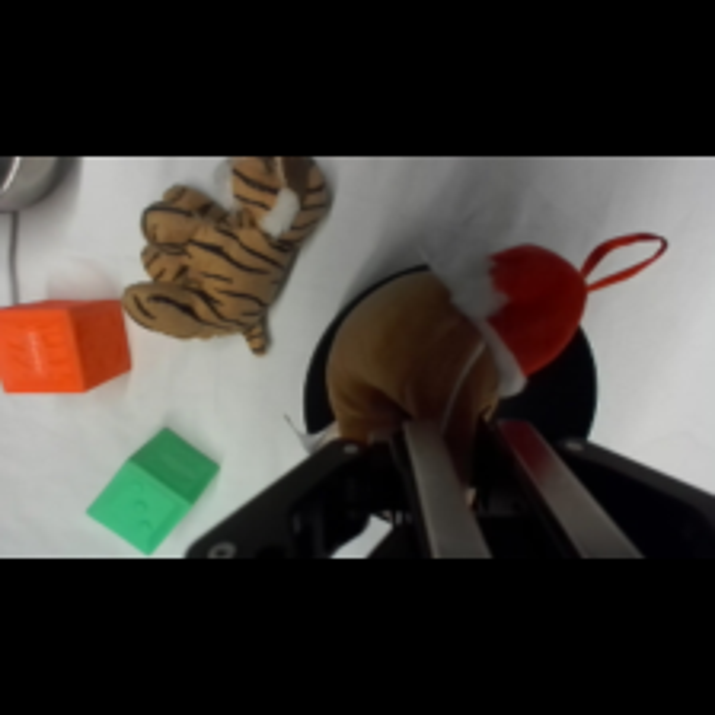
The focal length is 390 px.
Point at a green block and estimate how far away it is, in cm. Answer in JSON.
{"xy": [151, 486], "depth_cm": 26.4}
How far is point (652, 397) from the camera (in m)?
0.292
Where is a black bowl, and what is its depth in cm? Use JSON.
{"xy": [579, 400], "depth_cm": 24.0}
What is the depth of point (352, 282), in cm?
27.7
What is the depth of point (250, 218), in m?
0.221
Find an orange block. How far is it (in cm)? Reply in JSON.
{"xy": [65, 343], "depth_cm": 24.1}
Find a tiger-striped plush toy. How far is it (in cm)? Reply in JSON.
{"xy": [225, 256], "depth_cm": 21.6}
